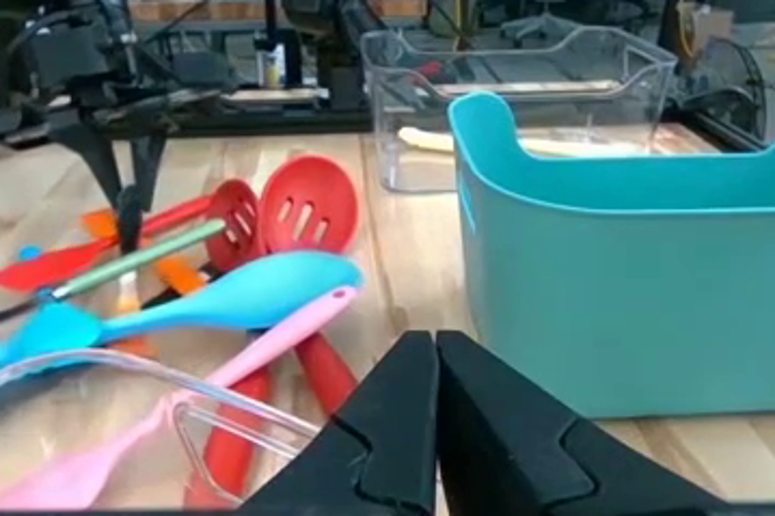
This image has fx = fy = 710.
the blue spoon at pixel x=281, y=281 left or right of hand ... left
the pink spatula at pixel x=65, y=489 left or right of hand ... left
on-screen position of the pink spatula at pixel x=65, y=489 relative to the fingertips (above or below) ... below
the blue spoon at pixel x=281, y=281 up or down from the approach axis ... down
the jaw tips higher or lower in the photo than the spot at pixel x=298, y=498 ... higher
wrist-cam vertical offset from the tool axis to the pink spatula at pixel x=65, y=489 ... 5.5 in down
